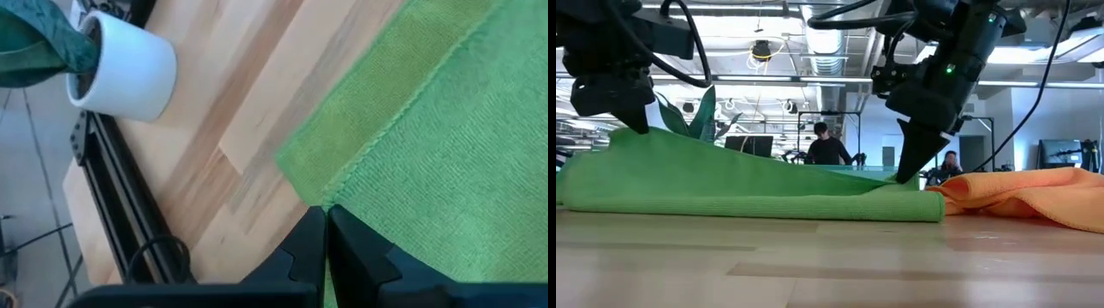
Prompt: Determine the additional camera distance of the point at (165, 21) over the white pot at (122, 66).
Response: About 2.8in

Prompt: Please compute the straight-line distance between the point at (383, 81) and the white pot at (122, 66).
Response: About 9.7in

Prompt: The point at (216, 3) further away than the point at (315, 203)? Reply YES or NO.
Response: YES

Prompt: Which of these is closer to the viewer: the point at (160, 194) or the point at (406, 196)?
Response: The point at (406, 196)

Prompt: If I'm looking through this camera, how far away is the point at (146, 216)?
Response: About 12.9in

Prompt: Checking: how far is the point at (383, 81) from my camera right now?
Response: About 7.6in

